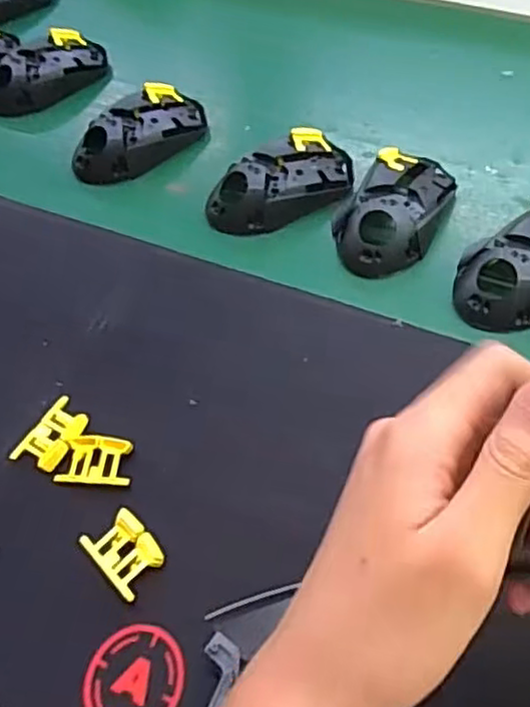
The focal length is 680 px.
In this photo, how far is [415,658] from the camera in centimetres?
21.4

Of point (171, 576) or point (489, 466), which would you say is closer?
point (489, 466)

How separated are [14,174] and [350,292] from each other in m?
0.316

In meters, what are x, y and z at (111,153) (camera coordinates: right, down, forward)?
(-0.123, -0.162, 0.542)

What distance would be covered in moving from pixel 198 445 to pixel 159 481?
0.095 feet

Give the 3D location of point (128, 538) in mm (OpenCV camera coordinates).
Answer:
(-71, 96, 392)

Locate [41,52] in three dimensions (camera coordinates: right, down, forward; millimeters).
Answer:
(-210, -283, 621)

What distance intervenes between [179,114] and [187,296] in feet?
0.649

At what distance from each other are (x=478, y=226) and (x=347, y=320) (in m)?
0.137

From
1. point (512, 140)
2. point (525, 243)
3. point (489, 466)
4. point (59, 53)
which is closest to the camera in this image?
point (489, 466)

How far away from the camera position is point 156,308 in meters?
0.463

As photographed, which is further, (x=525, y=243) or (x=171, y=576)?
(x=525, y=243)

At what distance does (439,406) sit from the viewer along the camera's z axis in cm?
23.1

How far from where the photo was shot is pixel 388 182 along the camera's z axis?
1.551 ft

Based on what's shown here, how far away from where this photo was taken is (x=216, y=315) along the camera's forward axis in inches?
17.80

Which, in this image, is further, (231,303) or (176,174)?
(176,174)

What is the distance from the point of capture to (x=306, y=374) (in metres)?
0.430

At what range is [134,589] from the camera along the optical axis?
37.9 cm

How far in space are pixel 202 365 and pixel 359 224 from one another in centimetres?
14.4

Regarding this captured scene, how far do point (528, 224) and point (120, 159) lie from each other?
323mm

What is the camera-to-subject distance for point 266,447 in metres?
0.415

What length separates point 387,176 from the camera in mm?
478

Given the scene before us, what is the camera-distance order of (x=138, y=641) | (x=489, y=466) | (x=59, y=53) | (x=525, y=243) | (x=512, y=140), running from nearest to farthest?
(x=489, y=466)
(x=138, y=641)
(x=525, y=243)
(x=512, y=140)
(x=59, y=53)
